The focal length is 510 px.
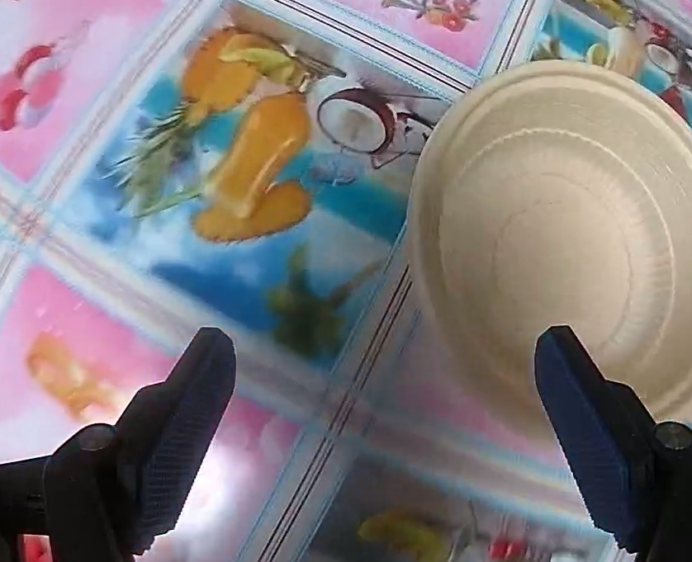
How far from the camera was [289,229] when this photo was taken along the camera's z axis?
197mm

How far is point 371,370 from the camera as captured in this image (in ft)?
0.63

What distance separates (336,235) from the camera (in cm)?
19.9

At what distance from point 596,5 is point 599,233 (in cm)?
14.7

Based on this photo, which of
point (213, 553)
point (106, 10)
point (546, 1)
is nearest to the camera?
point (213, 553)

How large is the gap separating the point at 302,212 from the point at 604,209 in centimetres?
13.7

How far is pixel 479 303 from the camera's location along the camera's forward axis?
20.0cm

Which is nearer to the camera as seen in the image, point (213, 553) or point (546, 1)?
point (213, 553)

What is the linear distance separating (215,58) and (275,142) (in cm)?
5.1

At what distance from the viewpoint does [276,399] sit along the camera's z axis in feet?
0.61

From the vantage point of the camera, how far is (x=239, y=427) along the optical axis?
0.596 ft

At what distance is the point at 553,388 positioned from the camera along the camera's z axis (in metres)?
0.10

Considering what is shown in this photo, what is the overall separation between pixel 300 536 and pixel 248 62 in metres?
0.20

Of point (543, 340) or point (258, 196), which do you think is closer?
point (543, 340)

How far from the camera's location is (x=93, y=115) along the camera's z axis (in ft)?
0.64

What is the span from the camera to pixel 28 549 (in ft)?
0.53

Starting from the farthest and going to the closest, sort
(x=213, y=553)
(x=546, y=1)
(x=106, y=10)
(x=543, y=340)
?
(x=546, y=1) → (x=106, y=10) → (x=213, y=553) → (x=543, y=340)

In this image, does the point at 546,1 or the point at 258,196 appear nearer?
the point at 258,196

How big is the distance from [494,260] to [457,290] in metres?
0.02

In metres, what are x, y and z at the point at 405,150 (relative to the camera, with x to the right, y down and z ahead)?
(0.025, -0.055, 0.209)

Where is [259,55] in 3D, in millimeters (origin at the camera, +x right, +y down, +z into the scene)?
(-40, -99, 209)

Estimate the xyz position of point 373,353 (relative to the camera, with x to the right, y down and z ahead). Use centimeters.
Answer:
(1.0, 2.8, 19.3)
